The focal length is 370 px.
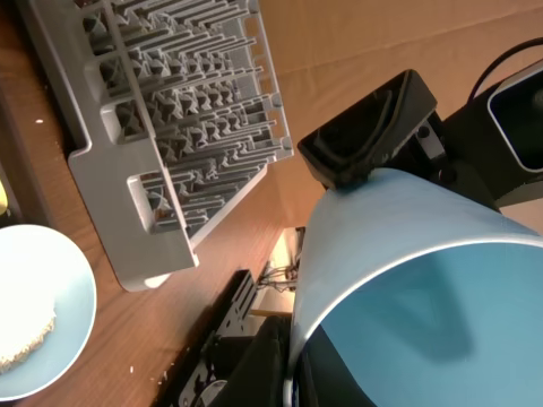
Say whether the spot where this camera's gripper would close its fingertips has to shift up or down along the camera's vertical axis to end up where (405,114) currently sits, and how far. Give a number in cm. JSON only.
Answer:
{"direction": "up", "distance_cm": 6.9}

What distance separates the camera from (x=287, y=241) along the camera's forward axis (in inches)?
40.20

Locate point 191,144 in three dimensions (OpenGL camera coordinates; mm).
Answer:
(-124, 93, -581)

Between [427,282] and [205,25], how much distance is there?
1.999 ft

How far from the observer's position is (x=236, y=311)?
629 mm

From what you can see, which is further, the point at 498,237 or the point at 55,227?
the point at 55,227

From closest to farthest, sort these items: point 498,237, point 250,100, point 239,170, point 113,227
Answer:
point 498,237, point 113,227, point 239,170, point 250,100

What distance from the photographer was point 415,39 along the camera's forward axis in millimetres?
768

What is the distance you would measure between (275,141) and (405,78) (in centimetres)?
62.0

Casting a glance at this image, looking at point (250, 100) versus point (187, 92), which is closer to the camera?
point (187, 92)

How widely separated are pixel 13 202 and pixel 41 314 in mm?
97

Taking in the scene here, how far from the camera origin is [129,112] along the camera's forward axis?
351mm

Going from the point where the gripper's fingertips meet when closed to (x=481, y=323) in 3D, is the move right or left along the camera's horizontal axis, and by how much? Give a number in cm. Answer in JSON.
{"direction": "right", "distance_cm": 6.8}

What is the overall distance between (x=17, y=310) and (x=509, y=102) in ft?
1.20

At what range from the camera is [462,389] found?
0.12 m

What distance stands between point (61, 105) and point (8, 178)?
9.1 cm

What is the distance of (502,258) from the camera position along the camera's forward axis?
11.2cm

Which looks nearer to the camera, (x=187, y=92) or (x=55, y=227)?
(x=55, y=227)

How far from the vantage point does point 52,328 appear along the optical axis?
318 mm

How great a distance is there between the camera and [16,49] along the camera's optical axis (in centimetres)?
34.2

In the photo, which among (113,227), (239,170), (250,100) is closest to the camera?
(113,227)

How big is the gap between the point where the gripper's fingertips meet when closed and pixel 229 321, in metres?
0.53

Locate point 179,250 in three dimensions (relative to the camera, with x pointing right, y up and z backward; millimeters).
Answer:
(-95, -48, -384)

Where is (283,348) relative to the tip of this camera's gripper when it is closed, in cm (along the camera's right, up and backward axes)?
(-0.1, 0.3, 1.8)

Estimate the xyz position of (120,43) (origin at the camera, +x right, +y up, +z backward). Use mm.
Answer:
(-133, 141, -327)

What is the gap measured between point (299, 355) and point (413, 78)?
0.12 m

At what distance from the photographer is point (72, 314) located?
0.32 meters
